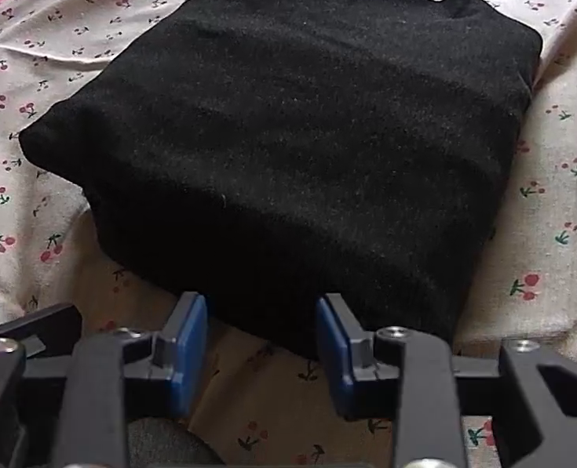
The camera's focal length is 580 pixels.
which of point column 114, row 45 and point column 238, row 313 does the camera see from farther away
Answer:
Point column 114, row 45.
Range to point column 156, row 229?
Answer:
9.3 in.
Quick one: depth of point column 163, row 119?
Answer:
9.9 in.
